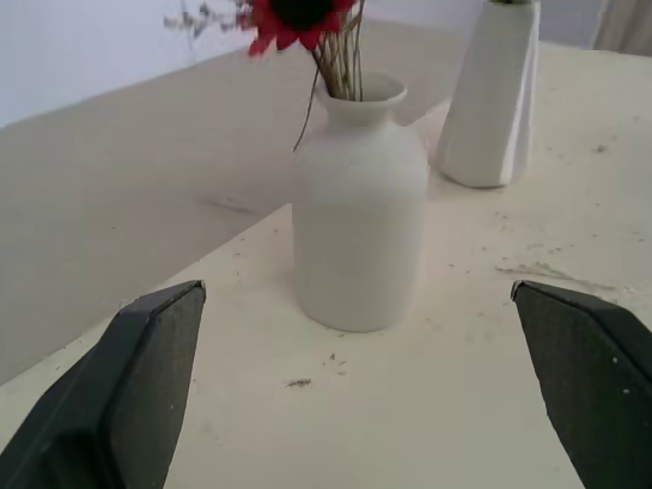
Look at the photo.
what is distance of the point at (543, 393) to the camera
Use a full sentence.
The depth of the point at (543, 393) is 93 mm.
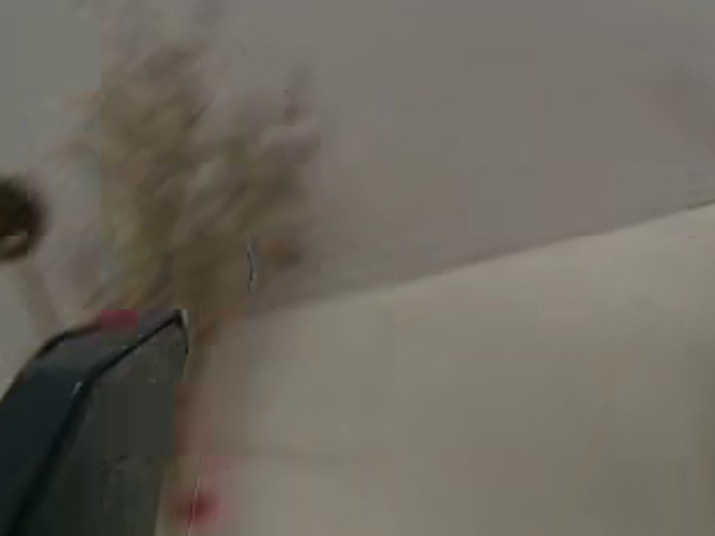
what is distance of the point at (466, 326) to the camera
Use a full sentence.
The depth of the point at (466, 326) is 291 mm.
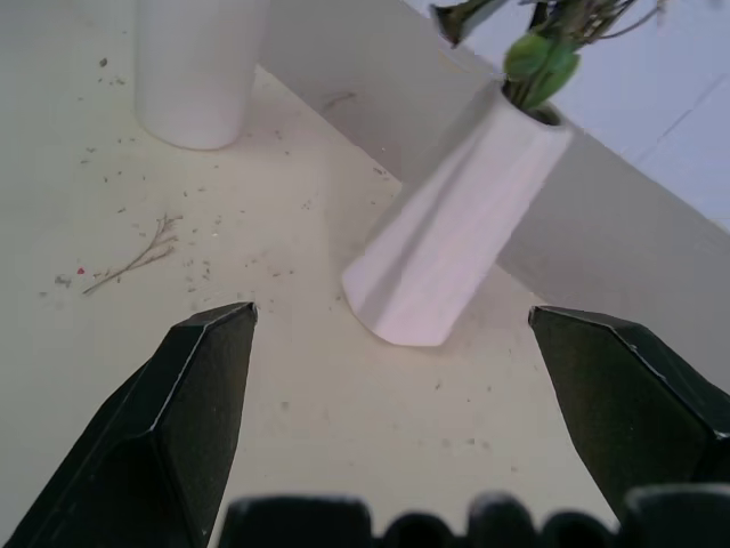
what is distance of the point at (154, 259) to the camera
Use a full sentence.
The depth of the point at (154, 259) is 246 mm.
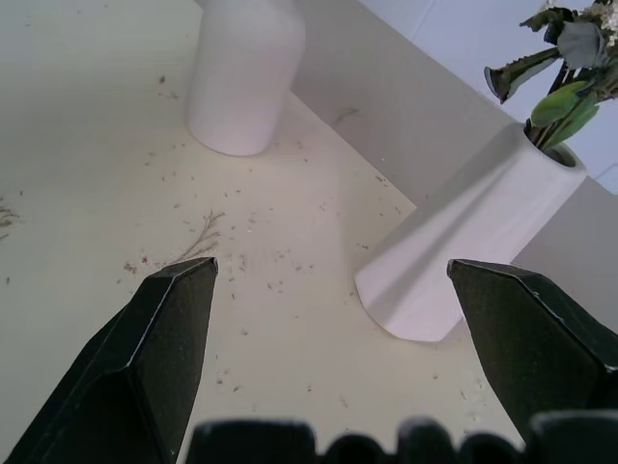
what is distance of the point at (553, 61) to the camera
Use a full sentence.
The depth of the point at (553, 61) is 150 mm.
